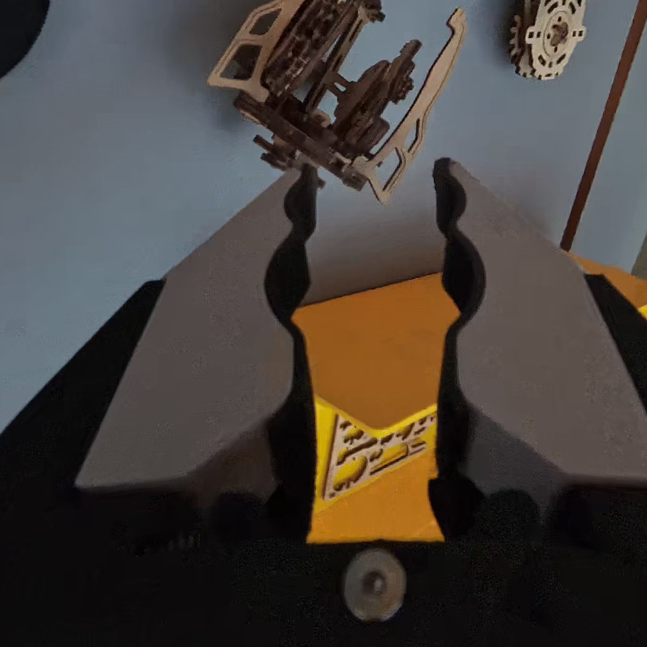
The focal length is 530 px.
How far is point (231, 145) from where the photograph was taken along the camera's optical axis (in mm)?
219

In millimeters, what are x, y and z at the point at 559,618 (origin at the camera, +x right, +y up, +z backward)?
(22, -26, -52)

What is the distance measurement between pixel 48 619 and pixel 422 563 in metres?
0.04

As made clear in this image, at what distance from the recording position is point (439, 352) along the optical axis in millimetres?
262

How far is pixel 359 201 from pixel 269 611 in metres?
0.24

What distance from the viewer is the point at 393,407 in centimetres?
22.1

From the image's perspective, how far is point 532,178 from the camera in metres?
0.36

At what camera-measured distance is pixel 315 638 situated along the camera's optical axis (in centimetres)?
5.4

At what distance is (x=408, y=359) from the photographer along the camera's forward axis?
10.04 inches

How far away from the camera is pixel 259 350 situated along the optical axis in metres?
0.08

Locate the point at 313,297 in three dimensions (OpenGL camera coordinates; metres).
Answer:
(-0.004, 0.017, -0.299)

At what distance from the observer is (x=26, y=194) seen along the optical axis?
19.1 centimetres

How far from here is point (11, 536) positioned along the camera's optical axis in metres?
0.07

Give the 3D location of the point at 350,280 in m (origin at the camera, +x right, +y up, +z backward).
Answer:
(0.017, 0.027, -0.308)

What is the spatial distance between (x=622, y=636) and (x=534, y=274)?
5.5cm
